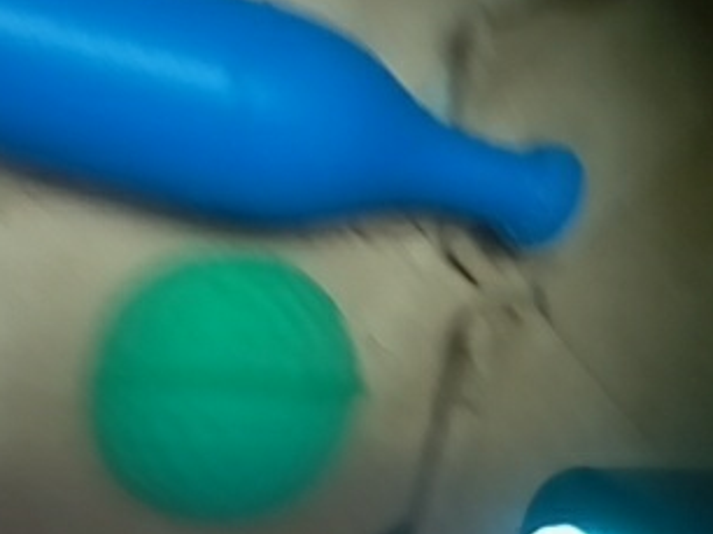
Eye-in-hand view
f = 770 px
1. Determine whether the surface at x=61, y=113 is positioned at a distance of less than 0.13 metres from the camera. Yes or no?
yes
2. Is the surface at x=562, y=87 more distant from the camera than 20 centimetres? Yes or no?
no
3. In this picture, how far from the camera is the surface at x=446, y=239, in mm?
That's 141 millimetres.
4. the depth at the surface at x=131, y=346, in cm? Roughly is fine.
10 centimetres from the camera.
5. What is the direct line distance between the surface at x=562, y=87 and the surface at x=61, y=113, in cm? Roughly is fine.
Looks like 9 centimetres.
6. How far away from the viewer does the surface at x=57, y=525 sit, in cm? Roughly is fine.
That's 12 centimetres.
